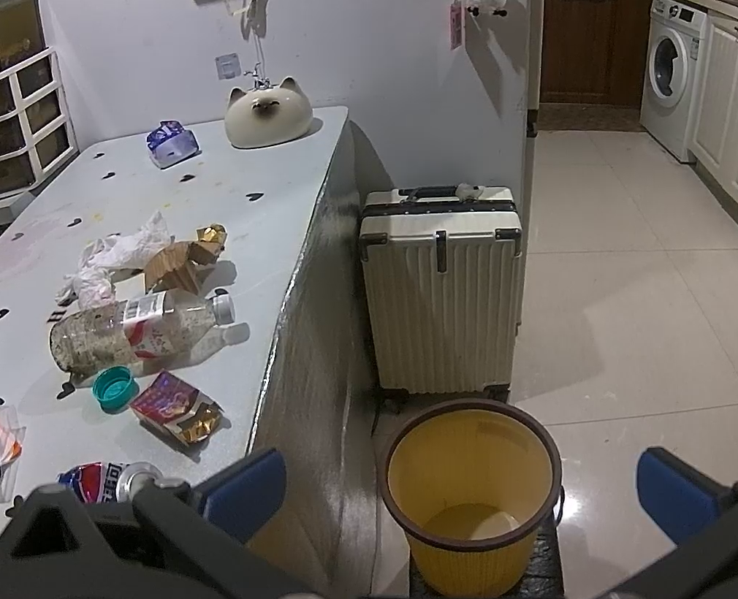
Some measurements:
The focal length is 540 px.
From the lens, the yellow bin at column 472, row 504 is about 89.5 cm away.
Given the white suitcase at column 442, row 289 and the surface at column 432, row 423, the farther one from the lens is the white suitcase at column 442, row 289.
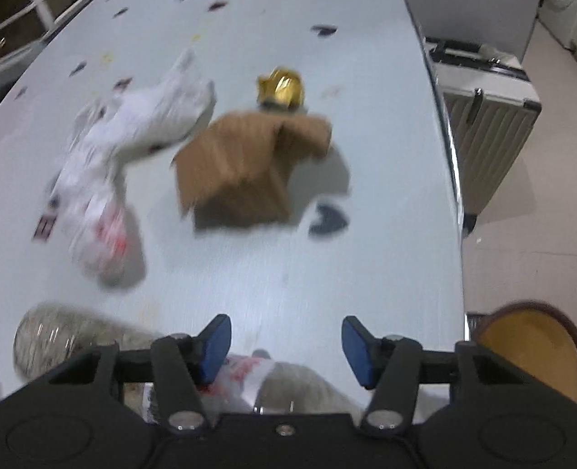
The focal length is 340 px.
From the lens, the surface at column 432, row 263 is about 20.2 cm away.
Given the round brown stool at column 530, row 351 and the brown paper bag at column 245, row 170, the farther one from the lens is the round brown stool.
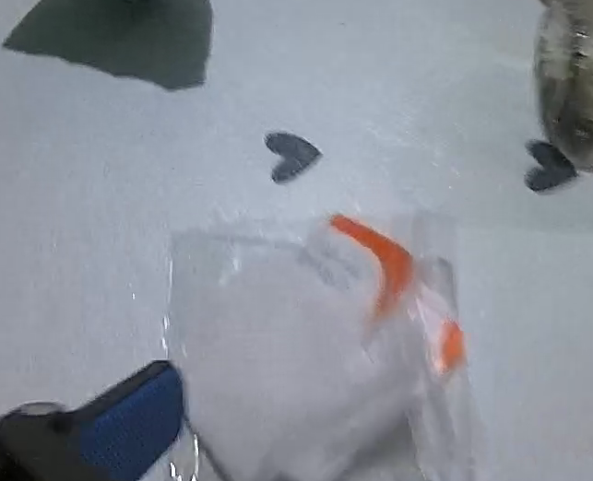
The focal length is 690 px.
From the lens, the surface at column 268, row 244 is about 27.9 cm away.
